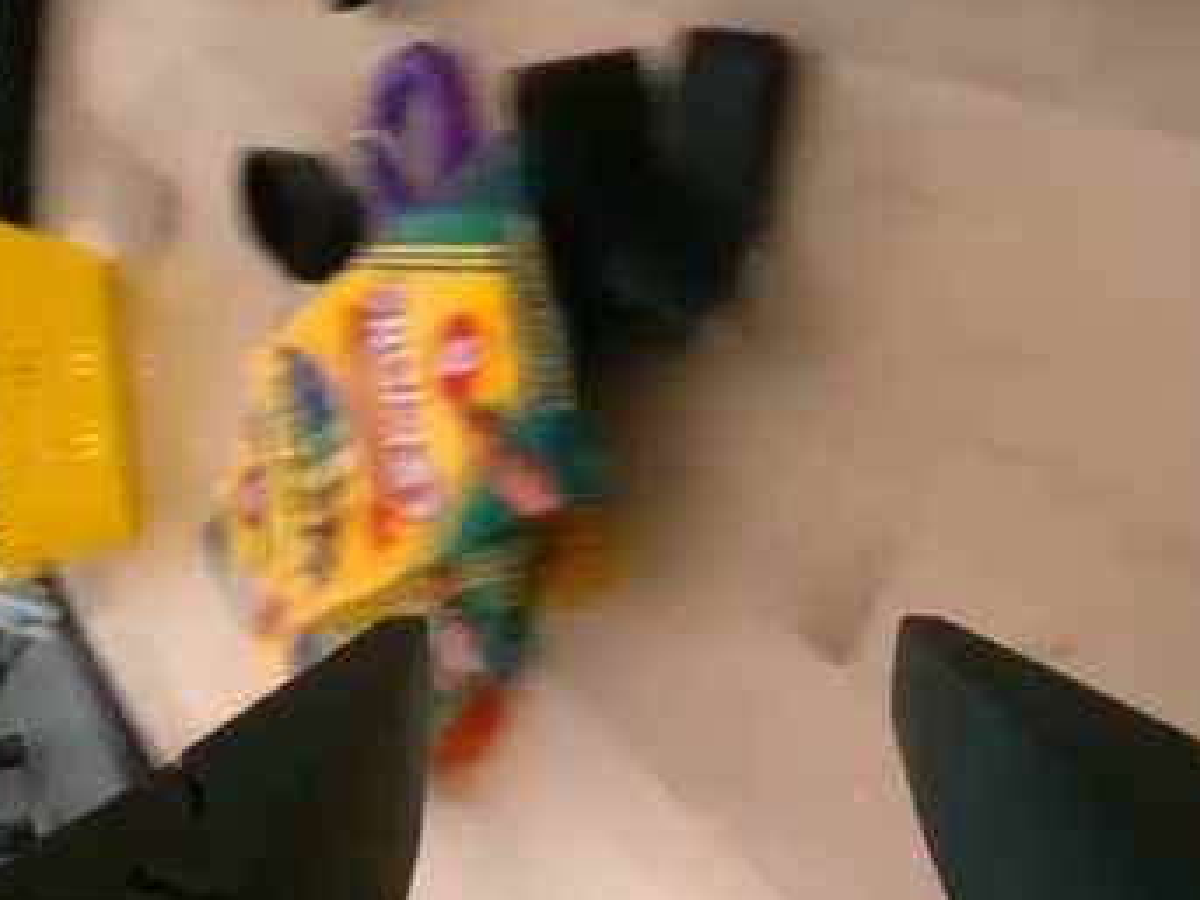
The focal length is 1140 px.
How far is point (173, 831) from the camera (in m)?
0.066
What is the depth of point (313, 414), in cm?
25.8
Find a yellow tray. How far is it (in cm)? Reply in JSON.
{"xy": [26, 414], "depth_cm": 45.4}
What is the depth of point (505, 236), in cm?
20.8
